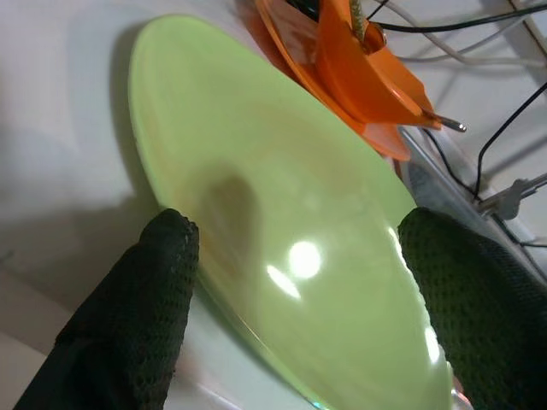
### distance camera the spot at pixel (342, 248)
192 mm

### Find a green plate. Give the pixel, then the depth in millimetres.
(282, 231), 162 mm

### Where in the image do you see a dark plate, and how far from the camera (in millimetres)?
Not in this picture

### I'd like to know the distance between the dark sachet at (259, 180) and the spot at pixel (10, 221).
No dark sachet in this image

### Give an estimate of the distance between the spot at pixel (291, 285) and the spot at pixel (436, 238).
76 mm

